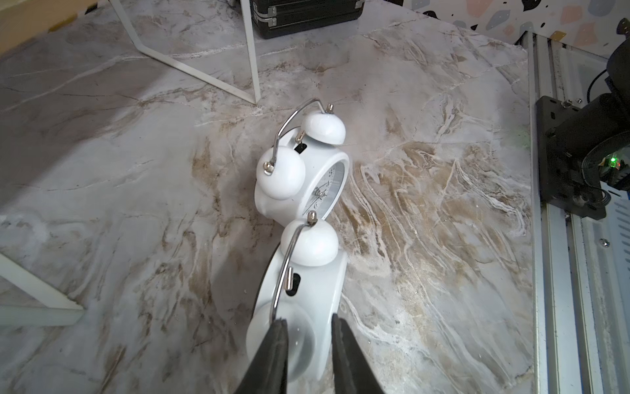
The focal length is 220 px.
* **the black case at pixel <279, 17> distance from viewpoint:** 34.5 cm
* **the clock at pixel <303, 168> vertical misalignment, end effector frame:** up by 4.0 cm
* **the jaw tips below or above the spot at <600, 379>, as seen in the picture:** above
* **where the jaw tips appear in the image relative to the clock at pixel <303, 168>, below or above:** below
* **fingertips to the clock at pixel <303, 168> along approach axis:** 8.3 cm
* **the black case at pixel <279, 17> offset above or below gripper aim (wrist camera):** up by 17.8 cm
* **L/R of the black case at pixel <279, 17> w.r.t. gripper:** left
